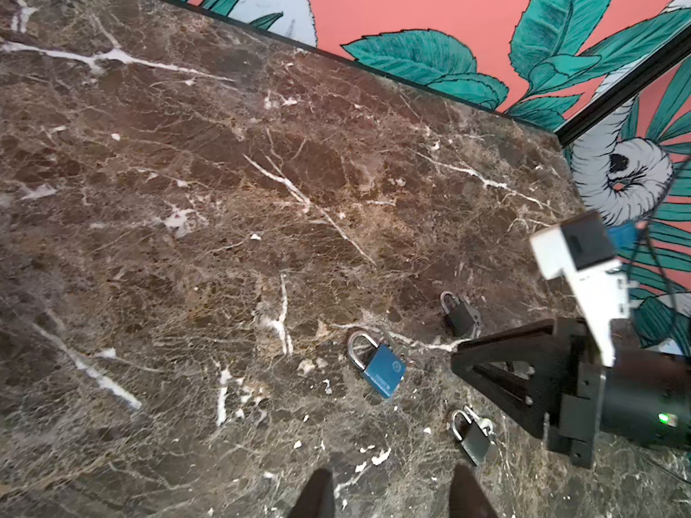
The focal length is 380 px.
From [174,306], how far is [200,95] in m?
0.21

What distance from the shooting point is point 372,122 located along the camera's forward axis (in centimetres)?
50.4

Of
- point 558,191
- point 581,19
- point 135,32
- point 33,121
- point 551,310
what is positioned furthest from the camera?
point 558,191

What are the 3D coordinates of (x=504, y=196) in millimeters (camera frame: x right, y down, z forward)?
(255, -93, 580)

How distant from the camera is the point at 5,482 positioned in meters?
0.24

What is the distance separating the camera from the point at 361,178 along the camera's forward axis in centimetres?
45.7

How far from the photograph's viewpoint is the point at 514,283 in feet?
1.67

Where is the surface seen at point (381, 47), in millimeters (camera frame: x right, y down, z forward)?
(57, -291, 563)

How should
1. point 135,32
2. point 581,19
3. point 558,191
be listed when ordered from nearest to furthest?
point 135,32
point 581,19
point 558,191

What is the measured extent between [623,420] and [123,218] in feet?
1.27

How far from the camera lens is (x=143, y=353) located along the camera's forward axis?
0.958 feet

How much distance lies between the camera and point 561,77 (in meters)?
0.67

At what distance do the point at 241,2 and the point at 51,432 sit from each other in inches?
17.91

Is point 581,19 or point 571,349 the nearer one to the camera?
point 571,349

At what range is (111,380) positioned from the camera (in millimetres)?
278

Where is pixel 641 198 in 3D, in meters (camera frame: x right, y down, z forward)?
(0.572, -0.109, 0.671)

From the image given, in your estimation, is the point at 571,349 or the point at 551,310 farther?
the point at 551,310

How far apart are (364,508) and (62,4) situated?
19.38 inches

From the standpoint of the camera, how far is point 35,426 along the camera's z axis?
0.25 meters

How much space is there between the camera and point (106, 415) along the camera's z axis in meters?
0.27

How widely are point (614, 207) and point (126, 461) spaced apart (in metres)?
0.85

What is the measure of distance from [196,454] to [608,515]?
0.48m

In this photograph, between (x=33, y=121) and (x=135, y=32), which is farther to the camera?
(x=135, y=32)
